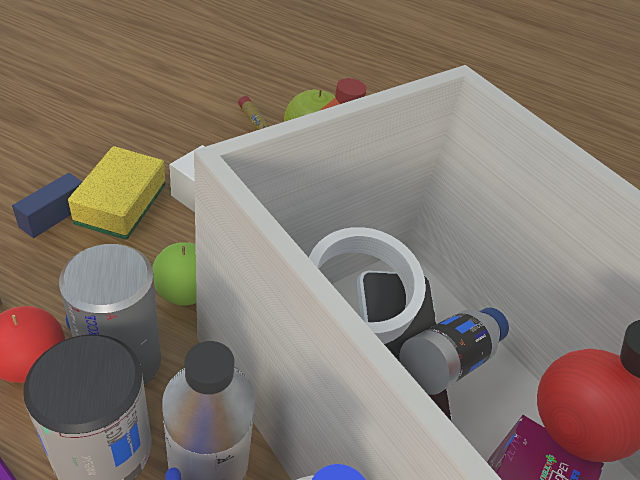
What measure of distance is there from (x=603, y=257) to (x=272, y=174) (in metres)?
0.261

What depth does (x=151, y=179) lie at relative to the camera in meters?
0.654

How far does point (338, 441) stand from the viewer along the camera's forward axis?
388mm

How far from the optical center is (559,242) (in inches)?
19.91

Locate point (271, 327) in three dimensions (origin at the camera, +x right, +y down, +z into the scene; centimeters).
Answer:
(-3.2, 5.8, 41.1)

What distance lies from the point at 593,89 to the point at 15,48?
0.855 m

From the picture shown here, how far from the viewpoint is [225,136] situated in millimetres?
775

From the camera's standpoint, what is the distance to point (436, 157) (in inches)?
23.11

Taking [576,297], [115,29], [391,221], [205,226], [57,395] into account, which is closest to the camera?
[57,395]

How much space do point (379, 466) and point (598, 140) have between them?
694mm

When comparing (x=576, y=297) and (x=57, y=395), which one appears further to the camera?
(x=576, y=297)

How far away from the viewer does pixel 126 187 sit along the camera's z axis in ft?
2.094

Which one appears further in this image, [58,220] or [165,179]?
[165,179]

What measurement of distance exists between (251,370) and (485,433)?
0.217 metres

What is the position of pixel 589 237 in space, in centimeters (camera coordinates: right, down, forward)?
(20.9, -0.2, 48.0)

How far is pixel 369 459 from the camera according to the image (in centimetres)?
36.0

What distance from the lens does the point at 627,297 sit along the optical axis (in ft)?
1.548
